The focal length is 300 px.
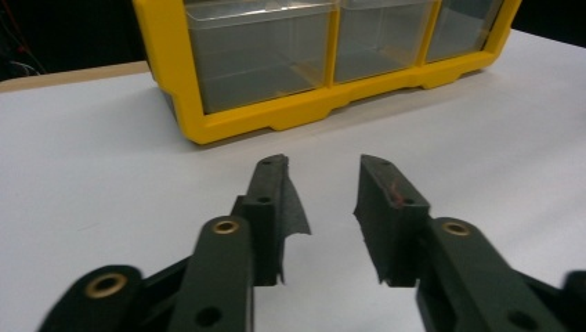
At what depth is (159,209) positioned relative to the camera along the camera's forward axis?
7.49 inches

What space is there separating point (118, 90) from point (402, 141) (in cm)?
29.6

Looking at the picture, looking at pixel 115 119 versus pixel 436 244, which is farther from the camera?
pixel 115 119

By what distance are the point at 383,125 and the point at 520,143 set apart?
11.9 centimetres

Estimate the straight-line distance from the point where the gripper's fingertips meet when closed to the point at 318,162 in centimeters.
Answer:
12.0

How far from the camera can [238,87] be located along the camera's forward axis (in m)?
0.234

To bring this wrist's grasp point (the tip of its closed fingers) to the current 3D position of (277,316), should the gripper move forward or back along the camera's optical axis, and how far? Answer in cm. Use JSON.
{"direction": "forward", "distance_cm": 2.8}

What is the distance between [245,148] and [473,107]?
244 mm

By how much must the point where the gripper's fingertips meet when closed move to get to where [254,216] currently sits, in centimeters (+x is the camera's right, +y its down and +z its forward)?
(-1.9, 0.5, -3.7)

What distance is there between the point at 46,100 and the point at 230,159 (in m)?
0.219

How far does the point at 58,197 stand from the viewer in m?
0.196

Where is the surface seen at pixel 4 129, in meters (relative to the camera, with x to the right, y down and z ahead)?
(-0.248, -0.032, 0.256)

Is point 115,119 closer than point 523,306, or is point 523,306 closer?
point 523,306

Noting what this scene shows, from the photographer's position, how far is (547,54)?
1.505ft

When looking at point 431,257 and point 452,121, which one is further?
point 452,121

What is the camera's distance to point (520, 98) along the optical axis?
333 mm

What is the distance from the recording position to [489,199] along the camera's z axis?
20.5 centimetres

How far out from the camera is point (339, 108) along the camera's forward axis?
0.988ft

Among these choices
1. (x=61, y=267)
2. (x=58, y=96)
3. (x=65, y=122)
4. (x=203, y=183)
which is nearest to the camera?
(x=61, y=267)

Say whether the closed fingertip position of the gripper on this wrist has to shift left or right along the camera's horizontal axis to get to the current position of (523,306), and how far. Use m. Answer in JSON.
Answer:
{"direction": "right", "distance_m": 0.028}

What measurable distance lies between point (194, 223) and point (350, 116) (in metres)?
0.177

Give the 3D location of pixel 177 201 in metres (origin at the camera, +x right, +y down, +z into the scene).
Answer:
(-0.076, 0.023, 0.196)

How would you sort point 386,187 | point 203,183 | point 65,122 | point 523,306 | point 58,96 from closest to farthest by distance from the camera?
point 523,306, point 386,187, point 203,183, point 65,122, point 58,96

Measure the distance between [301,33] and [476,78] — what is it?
0.265 m

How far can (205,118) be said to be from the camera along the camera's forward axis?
0.759 feet

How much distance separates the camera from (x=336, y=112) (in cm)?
29.4

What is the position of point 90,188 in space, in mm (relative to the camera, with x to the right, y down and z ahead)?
(-138, 15, 203)
